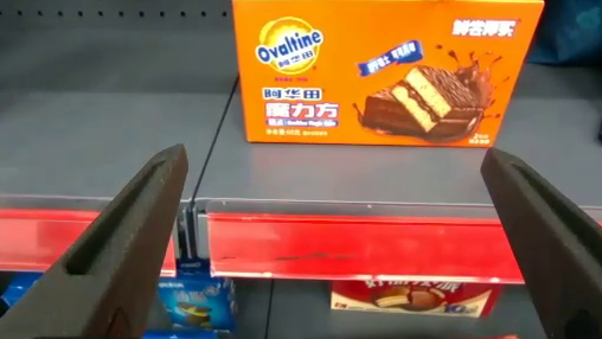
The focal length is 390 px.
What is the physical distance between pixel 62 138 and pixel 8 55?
0.190 metres

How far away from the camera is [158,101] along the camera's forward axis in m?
0.332

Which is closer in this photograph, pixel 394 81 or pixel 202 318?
pixel 394 81

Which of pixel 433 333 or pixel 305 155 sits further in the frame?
pixel 433 333

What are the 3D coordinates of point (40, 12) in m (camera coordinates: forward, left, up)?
(0.458, 0.302, 0.182)

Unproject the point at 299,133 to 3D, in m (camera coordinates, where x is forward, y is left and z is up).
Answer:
(0.272, 0.001, 0.025)

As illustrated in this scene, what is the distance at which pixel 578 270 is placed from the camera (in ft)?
0.255

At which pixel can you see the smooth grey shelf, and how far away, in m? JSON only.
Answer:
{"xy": [74, 135], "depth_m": 0.294}

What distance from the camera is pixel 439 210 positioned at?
9.31 inches

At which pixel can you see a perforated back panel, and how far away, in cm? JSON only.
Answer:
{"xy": [88, 5], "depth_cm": 44.5}

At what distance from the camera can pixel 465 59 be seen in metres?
0.239

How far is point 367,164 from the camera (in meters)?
0.266

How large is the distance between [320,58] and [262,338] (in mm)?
510

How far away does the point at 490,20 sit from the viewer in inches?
8.79

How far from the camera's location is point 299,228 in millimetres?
238

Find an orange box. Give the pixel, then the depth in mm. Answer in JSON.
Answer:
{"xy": [389, 58], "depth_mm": 238}

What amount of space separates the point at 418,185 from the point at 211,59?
0.818 ft

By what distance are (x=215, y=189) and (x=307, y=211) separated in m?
0.060

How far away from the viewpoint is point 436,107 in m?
0.261

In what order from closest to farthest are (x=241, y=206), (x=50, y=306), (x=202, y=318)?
1. (x=50, y=306)
2. (x=241, y=206)
3. (x=202, y=318)
